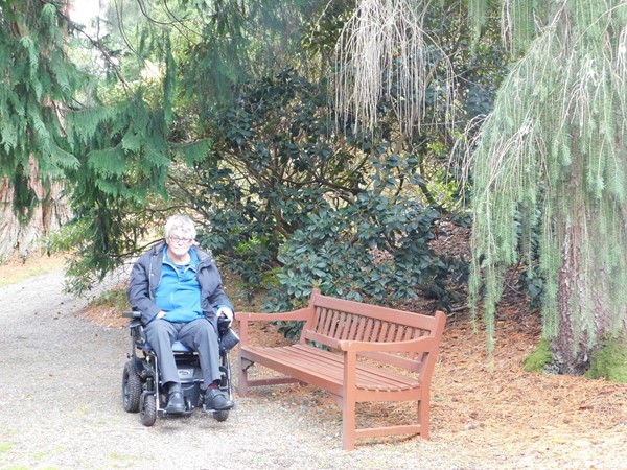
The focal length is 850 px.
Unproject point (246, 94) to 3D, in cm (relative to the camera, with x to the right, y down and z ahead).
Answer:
(-70, -145, 874)

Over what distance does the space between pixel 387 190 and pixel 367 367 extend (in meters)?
2.94

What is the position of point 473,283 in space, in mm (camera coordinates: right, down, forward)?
(954, 289, 5035)

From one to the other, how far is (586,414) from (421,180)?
9.91ft

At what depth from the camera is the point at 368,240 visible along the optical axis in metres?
7.80

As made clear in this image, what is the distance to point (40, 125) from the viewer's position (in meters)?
6.74

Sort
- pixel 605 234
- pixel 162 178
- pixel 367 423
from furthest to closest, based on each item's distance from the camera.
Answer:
pixel 162 178
pixel 367 423
pixel 605 234

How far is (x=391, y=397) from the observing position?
507 centimetres

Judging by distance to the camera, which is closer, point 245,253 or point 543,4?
point 543,4

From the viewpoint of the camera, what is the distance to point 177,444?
5.07 metres

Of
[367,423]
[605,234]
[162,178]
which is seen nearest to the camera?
[605,234]

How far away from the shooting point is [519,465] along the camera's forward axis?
4684 mm

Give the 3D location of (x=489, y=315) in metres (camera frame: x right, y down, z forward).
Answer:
(1.04, 0.48, 5.00)

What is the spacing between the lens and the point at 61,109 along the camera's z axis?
7285mm

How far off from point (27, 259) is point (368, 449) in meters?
15.0

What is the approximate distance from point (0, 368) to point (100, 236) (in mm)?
2272

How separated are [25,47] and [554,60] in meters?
4.18

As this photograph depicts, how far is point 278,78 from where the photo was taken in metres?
8.73

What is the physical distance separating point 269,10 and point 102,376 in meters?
3.87

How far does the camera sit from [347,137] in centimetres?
823

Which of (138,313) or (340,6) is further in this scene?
(340,6)

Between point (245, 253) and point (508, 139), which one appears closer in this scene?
point (508, 139)

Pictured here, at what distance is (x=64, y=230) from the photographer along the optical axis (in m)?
11.7
